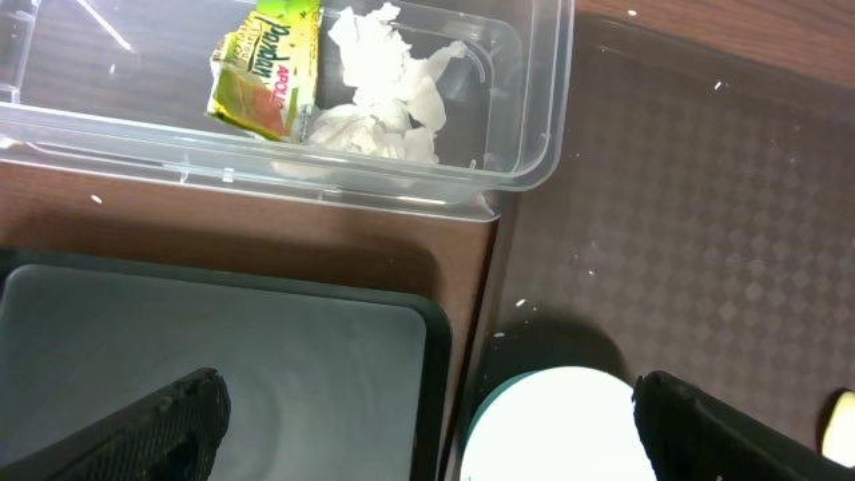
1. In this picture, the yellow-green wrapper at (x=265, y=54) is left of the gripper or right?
The answer is left.
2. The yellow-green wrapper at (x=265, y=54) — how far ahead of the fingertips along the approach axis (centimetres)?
21.0 centimetres.
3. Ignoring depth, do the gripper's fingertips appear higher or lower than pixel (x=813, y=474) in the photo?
The gripper's fingertips are higher in the photo.
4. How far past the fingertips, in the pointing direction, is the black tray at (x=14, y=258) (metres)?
Estimated 0.148 metres.
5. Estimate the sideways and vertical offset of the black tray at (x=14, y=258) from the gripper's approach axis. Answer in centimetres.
To line the gripper up with the black tray at (x=14, y=258) in its own frame, it should move 24.2 centimetres left and 4.6 centimetres down.
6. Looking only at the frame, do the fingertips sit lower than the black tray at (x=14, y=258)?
Yes.
